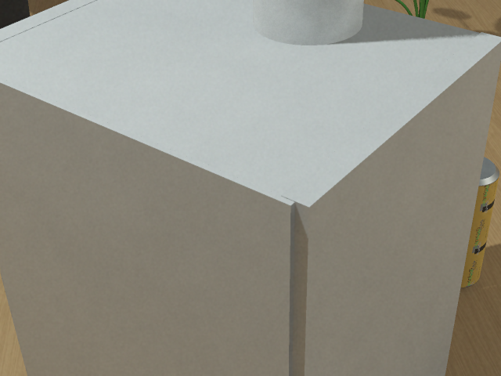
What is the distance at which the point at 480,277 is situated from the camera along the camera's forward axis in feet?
2.692

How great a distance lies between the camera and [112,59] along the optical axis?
1.677 ft

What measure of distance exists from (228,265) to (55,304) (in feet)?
0.688

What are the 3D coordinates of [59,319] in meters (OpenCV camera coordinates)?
(-0.143, 0.098, 0.597)

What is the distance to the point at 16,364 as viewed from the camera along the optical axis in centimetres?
73.5

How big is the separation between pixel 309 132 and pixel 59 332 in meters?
0.286

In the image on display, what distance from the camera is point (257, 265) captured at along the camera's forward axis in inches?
16.42

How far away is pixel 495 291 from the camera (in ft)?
2.637

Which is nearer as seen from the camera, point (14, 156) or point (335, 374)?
point (335, 374)

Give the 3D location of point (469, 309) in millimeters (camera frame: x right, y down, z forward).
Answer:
(215, 119, 783)

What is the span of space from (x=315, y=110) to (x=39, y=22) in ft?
0.746

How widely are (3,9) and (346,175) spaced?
1.617 ft

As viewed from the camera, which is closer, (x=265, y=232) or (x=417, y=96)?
(x=265, y=232)

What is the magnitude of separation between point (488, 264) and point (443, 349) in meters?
0.191

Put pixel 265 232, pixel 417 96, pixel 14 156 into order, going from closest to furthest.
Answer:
pixel 265 232 < pixel 417 96 < pixel 14 156

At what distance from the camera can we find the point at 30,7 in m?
1.436

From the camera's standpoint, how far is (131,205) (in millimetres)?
464

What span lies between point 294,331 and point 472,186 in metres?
0.219

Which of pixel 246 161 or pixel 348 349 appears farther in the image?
pixel 348 349

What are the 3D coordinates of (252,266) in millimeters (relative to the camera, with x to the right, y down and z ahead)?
(1, 41, 420)

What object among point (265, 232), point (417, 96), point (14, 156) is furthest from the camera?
point (14, 156)

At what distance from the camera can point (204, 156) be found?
41.6 cm

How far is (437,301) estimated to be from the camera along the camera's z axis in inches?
24.10
